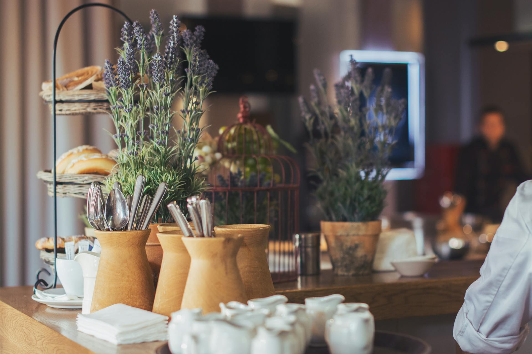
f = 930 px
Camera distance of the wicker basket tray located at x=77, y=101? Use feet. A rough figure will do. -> 7 ft
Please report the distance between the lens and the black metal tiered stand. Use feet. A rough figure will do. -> 7 ft
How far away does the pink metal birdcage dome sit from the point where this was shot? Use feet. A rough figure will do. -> 7 ft
